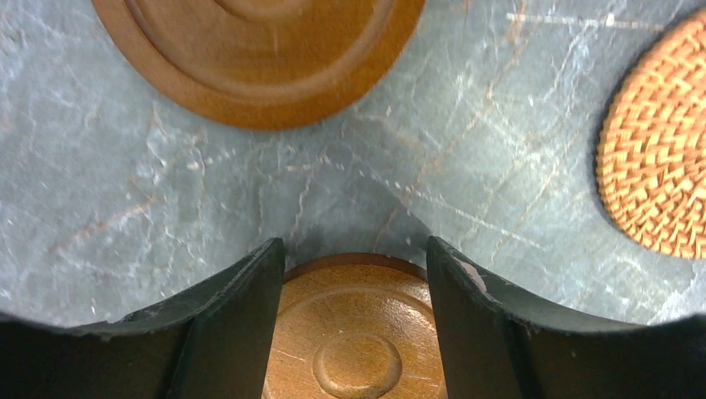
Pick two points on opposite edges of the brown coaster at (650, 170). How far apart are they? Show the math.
True span ≈ 7.7 cm
Opposite edges: (651, 50), (651, 248)
Span in the image = 248 − 50 = 198 px
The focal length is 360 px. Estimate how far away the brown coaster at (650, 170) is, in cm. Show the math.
Depth = focal length × true span ÷ span in the image = 360 × 7.7 ÷ 198 = 14.0 cm
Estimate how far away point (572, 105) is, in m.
0.134
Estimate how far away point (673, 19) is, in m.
0.125
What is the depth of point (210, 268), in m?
0.156
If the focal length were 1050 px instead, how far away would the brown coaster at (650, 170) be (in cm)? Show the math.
Depth = focal length × true span ÷ span in the image = 1050 × 7.7 ÷ 198 = 40.8 cm
